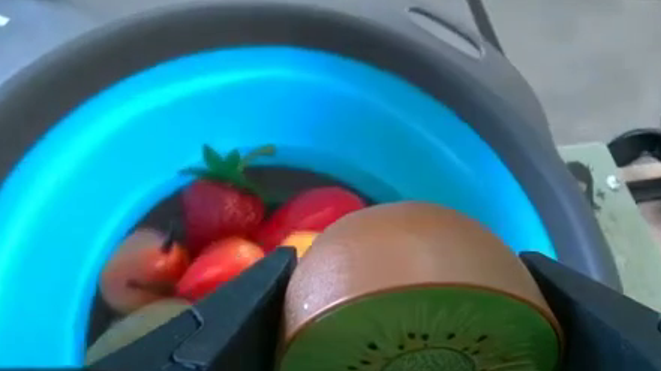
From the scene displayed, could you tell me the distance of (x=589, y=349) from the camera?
0.073 meters

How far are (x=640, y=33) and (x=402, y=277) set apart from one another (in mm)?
2741

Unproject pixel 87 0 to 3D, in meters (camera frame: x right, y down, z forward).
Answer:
(-0.722, -0.552, 1.498)

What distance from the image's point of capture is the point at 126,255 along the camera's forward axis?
167 millimetres

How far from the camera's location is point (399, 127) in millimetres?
200

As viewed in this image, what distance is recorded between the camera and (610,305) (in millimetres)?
74

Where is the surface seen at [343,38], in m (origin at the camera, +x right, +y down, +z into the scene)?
(0.005, -0.054, 0.180)

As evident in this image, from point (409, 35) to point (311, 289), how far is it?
0.427 ft

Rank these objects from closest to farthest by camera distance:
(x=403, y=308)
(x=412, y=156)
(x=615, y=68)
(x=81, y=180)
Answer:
(x=403, y=308) < (x=81, y=180) < (x=412, y=156) < (x=615, y=68)

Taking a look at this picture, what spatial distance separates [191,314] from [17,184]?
0.299 feet

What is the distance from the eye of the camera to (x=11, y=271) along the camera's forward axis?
5.26 inches

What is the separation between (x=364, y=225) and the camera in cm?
8.6

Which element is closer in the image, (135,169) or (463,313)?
(463,313)

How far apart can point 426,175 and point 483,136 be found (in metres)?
0.030

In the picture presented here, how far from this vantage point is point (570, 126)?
71.44 inches

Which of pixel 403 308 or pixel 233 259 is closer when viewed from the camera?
pixel 403 308

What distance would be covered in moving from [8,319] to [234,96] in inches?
3.91

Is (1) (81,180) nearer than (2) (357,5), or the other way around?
(1) (81,180)

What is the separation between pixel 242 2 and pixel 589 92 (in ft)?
6.961

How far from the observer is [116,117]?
15.8 centimetres

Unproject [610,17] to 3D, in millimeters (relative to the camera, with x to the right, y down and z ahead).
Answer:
(1349, -813, 2248)

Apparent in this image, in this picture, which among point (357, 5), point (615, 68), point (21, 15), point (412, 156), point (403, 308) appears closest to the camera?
point (403, 308)

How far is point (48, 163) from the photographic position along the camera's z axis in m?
0.144
